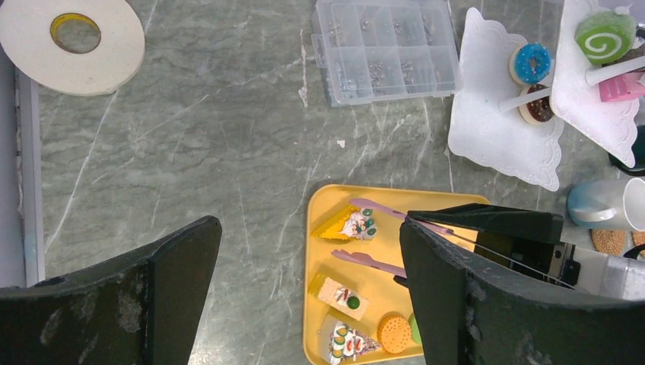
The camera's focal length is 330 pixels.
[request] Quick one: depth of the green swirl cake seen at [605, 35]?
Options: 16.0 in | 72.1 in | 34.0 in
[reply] 16.0 in
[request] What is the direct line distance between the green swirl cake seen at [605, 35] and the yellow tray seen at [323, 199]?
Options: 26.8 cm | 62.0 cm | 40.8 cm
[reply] 40.8 cm
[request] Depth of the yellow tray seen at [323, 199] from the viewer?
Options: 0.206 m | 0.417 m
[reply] 0.417 m
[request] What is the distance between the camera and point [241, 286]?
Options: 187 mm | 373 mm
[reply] 373 mm
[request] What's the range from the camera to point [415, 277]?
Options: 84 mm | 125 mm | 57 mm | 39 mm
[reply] 125 mm
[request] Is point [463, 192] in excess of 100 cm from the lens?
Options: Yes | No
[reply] No
